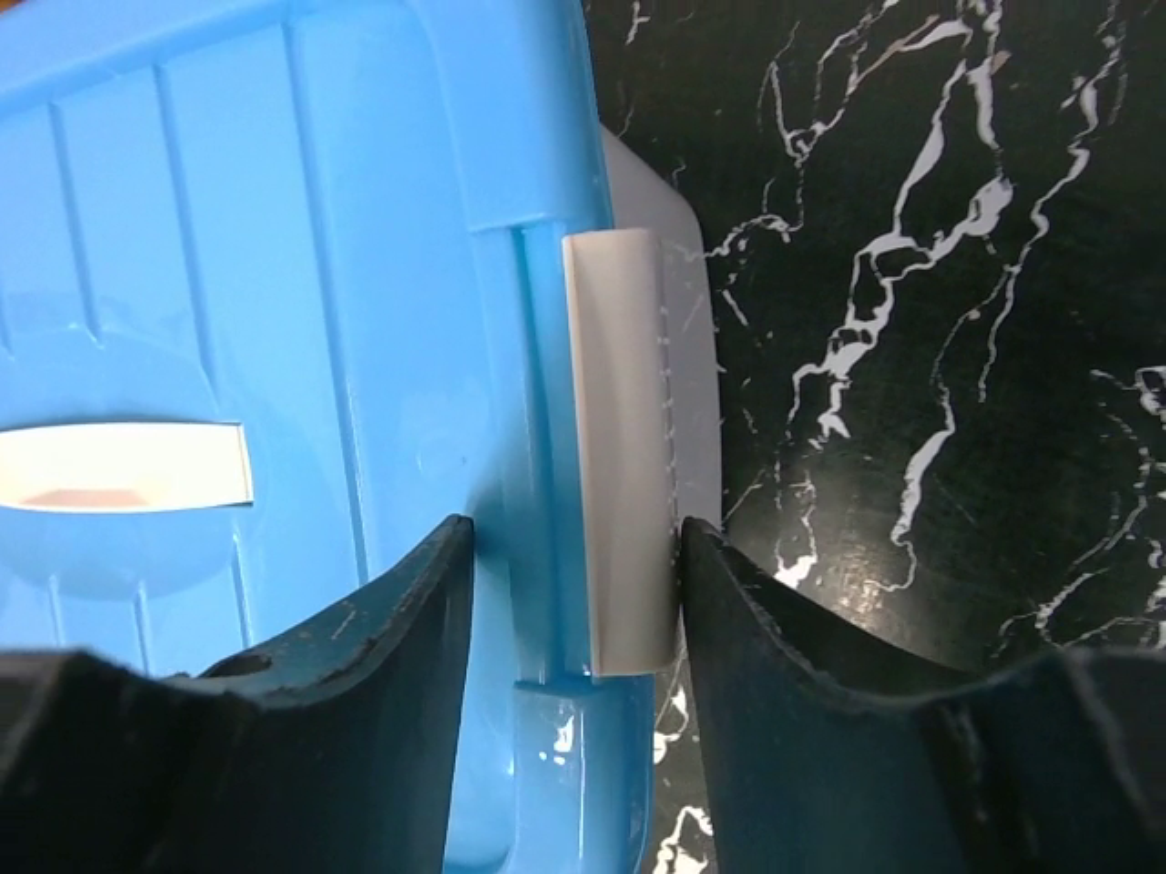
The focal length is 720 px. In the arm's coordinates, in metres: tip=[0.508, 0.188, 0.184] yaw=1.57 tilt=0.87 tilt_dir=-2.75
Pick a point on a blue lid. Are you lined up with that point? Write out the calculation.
Blue lid: pixel (288, 213)
Spot straight below the gripper: (581, 537)
Gap right in the image ≈ -0.064 m
Gap up in the image ≈ 0.070 m
Image right, in the arm's axes = (cos(yaw), sin(yaw)) = (cos(1.57), sin(1.57)) = (0.001, 1.000)
Image up, in the arm's axes = (-sin(yaw), cos(yaw)) = (-1.000, 0.001)
Move = gap right · image right + gap up · image up = -0.064 · (0.001, 1.000) + 0.070 · (-1.000, 0.001) = (-0.070, -0.064) m
Target = tip + move = (0.508, 0.188) + (-0.070, -0.064) = (0.438, 0.124) m
Distance to move = √((-0.070)² + (-0.064)²) = 0.095 m
Lined up (within 0.02 m)? 0.095 ≥ 0.02, so no
